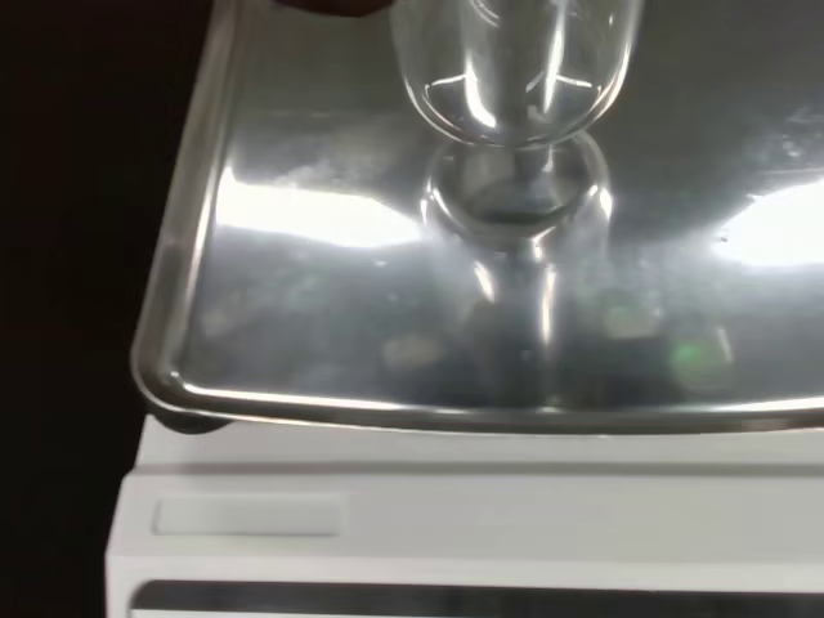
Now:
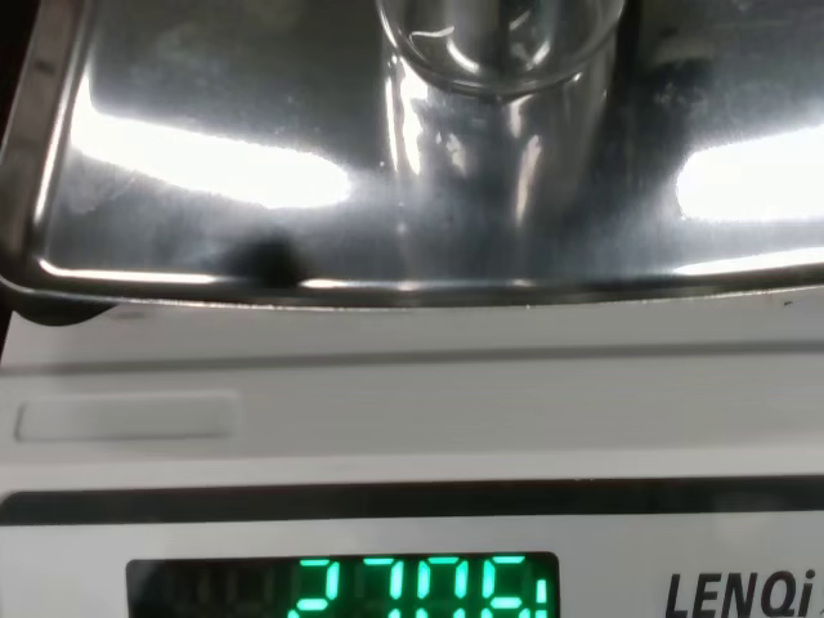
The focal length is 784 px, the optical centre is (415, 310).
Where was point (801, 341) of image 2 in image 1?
out of view
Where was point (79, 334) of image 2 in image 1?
[206, 438]
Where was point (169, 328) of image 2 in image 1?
[282, 435]
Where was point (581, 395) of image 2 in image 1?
[649, 511]
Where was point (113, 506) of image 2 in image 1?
[234, 595]
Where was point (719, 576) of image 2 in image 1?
out of view
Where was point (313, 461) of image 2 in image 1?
[407, 563]
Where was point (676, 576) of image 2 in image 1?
out of view
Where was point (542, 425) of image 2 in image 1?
[614, 538]
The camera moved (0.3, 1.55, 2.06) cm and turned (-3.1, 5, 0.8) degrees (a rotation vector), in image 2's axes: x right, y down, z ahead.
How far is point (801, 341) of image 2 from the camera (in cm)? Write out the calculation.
Same point in image 1: out of view, so can't triangulate
Depth by eye ≈ 14.5 cm
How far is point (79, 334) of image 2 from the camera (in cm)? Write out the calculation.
Same point in image 1: (206, 438)
Lens distortion: small
With the camera's turn undone = (206, 438) rotated by (3.1, -5, -0.8) degrees = (134, 401)
Disparity in y = 401 - 334 = 67 px
Pixels from centre = 401 - 310 = 91 px
Depth = (focal length × move down - pixels from centre × move ahead) / disparity = (784 × 1.55 - 91 × 2.06) / 67 = (1215.2 - 187.46) / 67 = 1027.74 / 67 = 15.3 cm
